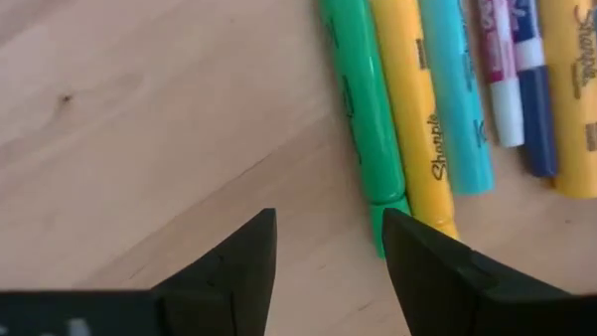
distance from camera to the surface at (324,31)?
Approximately 14.0 centimetres.

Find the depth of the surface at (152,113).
Approximately 13.2 centimetres.

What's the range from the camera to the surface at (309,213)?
Approximately 14.5 centimetres.

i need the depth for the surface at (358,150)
Approximately 13.6 centimetres.

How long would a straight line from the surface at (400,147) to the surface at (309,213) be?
Approximately 4.9 centimetres.

